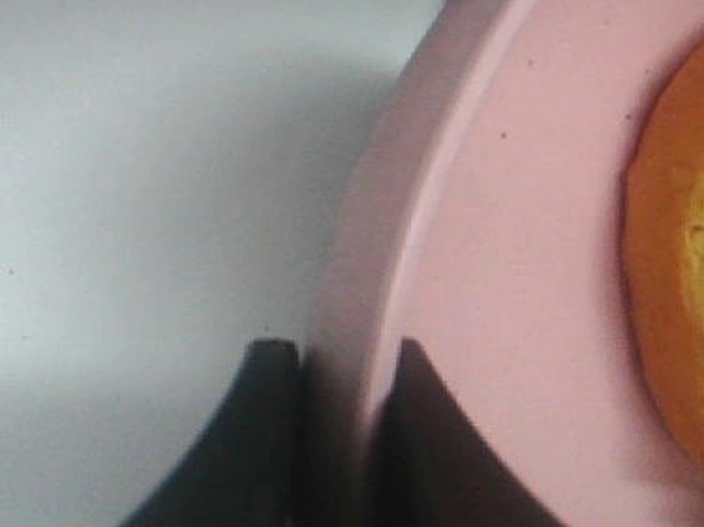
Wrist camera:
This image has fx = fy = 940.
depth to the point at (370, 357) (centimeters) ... 10
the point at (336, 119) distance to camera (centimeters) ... 28
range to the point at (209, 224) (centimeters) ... 26
